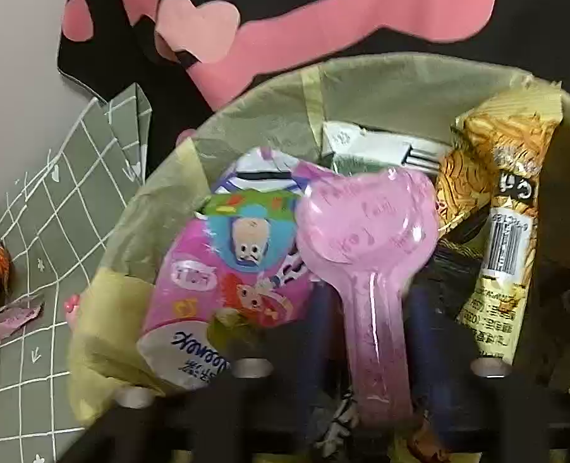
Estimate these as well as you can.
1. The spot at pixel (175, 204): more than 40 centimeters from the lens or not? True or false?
false
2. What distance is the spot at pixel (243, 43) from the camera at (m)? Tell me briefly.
In this image, the depth of the spot at pixel (243, 43) is roughly 0.211 meters.
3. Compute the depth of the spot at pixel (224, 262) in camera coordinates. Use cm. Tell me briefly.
The estimated depth of the spot at pixel (224, 262) from the camera is 15.3 centimeters.
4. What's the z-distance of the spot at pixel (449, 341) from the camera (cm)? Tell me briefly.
Along the camera's viewing axis, the spot at pixel (449, 341) is 8.8 centimeters out.
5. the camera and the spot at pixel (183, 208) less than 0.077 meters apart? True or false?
false
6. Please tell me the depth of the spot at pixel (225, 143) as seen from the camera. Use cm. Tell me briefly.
Measured from the camera, the spot at pixel (225, 143) is 18.1 centimeters away.
